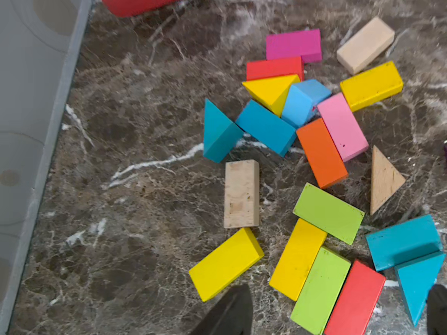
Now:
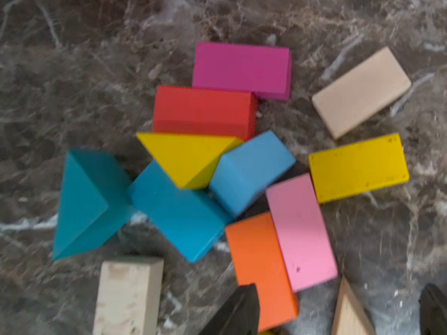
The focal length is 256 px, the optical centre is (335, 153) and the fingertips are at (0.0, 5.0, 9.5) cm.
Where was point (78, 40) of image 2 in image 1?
[194, 53]
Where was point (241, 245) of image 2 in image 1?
[307, 139]
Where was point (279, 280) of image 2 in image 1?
[333, 155]
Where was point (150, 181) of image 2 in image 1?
[249, 112]
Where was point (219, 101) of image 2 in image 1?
[283, 62]
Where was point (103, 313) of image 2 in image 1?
[229, 191]
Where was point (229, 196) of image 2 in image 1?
[296, 113]
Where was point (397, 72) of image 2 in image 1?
[385, 28]
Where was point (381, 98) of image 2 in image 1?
[378, 43]
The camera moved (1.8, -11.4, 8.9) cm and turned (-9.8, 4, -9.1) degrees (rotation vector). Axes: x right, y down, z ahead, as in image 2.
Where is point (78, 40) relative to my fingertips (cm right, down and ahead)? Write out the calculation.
In image 1: (194, 53)
Lens distortion: small
With the camera's turn undone = (194, 53) rotated by (9.8, -4, 9.1) degrees = (178, -34)
Parallax in x = 178 - 78 = 100 px
Pixels from centre = 178 - 335 = -157 px
Depth = (focal length * move right - pixels from centre * move ahead) / parallax = (256 * 1.8 - (-157) * 8.9) / 100 = (460.8 - (-1397.3)) / 100 = 1858.1 / 100 = 18.6 cm
Right of the camera ≈ -18.8 cm
Down from the camera ≈ -7.7 cm
Offset = (right, down, depth) - fingertips = (-18.8, -7.7, 18.6) - (0.0, 5.0, 9.5) = (-18.8, -12.7, 9.1) cm
Between the fingers? no
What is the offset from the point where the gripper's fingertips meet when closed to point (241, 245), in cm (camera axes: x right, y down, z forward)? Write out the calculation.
In image 1: (307, 139)
Lens distortion: small
With the camera's turn undone = (307, 139) rotated by (9.8, -4, 9.1) degrees = (294, 88)
Parallax in y = 88 - 245 = -157 px
Pixels from centre = 88 - 153 = -65 px
Depth = (focal length * move down - pixels from centre * move ahead) / parallax = (256 * (-11.4) - (-65) * 8.9) / (-157) = (-2918.4 - (-578.5)) / (-157) = -2339.9 / (-157) = 14.9 cm
Right of the camera ≈ -5.5 cm
Down from the camera ≈ 5.0 cm
Offset = (right, down, depth) - fingertips = (-5.5, 5.0, 14.9) - (0.0, 5.0, 9.5) = (-5.5, 0.0, 5.4) cm
Between the fingers? no
